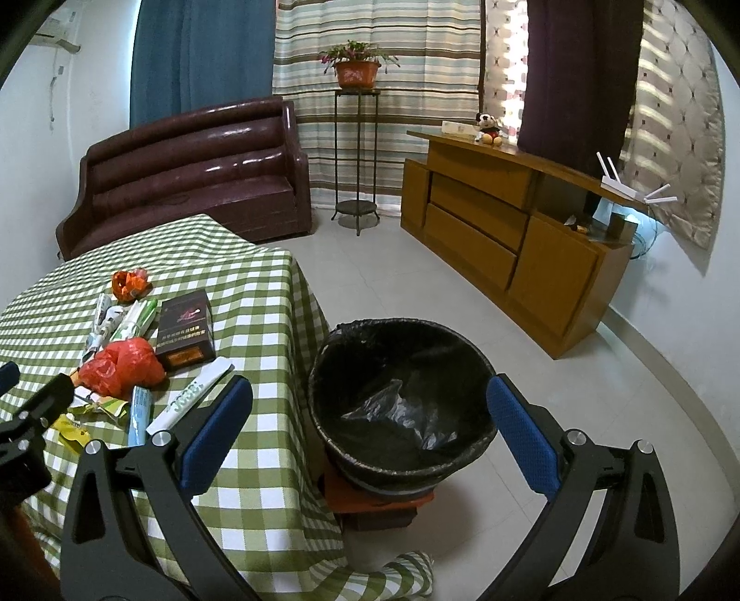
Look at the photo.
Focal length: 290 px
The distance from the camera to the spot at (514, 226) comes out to 1012mm.
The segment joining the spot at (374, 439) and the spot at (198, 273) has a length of 323mm.
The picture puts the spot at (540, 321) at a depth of 1003mm.
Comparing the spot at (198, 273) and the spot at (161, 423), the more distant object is the spot at (198, 273).
